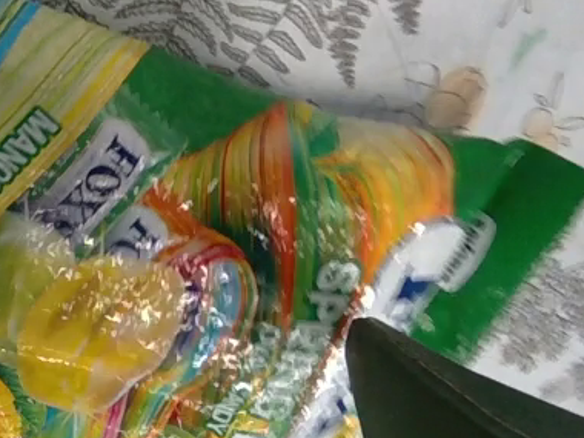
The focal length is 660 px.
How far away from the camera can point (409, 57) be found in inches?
6.80

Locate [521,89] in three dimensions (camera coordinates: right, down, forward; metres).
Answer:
(0.061, -0.035, 0.194)

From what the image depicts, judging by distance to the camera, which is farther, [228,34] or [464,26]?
[464,26]

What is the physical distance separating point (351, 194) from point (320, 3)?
0.152 ft

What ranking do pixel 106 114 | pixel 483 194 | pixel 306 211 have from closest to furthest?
pixel 106 114, pixel 306 211, pixel 483 194

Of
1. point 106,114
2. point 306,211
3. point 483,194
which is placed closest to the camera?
point 106,114

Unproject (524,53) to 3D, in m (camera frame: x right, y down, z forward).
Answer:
(0.060, -0.044, 0.188)

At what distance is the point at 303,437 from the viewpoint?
0.172m

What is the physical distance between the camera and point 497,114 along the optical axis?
7.66 inches

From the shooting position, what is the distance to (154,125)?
4.68 inches

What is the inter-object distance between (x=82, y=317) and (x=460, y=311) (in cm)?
10.0

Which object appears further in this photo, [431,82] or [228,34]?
[431,82]

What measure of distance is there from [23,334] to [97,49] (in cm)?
5.7

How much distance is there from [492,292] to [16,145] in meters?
0.122

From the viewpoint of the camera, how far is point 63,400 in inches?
5.40

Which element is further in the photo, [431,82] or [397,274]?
[431,82]

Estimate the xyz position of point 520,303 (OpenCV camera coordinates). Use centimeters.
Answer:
(7.6, 2.9, 24.0)

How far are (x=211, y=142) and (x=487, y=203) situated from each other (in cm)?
7.6

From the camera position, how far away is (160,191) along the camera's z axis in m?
0.123

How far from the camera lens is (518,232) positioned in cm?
17.0

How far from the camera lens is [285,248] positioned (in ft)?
0.446

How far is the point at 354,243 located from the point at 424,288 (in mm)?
30

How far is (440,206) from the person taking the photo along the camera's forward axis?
0.155m
